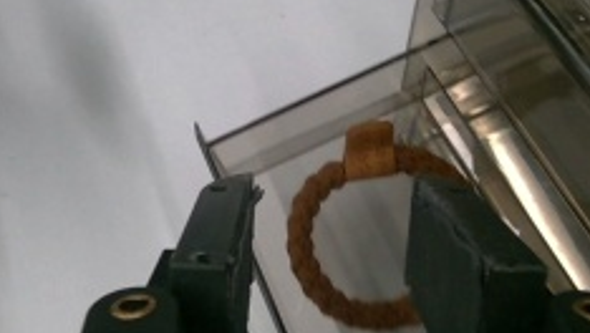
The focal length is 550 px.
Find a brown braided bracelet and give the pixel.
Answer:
(306, 253)

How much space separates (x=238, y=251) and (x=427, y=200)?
3.5 cm

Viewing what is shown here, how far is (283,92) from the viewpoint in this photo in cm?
22.4

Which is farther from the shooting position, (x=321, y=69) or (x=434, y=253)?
(x=321, y=69)

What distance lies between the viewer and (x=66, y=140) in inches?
8.75

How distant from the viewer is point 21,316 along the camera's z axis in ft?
0.63

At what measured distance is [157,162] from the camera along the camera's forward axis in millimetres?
215

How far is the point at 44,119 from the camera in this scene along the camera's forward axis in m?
0.23

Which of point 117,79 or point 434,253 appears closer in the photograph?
point 434,253

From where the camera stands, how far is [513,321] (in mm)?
73

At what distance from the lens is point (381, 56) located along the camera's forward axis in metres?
0.23

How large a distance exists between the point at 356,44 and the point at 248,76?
48mm

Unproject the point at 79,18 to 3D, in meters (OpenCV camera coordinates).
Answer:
(-0.099, -0.068, 0.250)

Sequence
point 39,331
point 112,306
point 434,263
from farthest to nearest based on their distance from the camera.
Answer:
point 39,331 > point 434,263 > point 112,306

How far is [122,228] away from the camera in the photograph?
204 millimetres

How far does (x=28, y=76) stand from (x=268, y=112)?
4.29 inches

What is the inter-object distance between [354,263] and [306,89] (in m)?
0.07

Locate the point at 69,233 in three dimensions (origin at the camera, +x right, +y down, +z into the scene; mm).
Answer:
(-86, 25, 205)
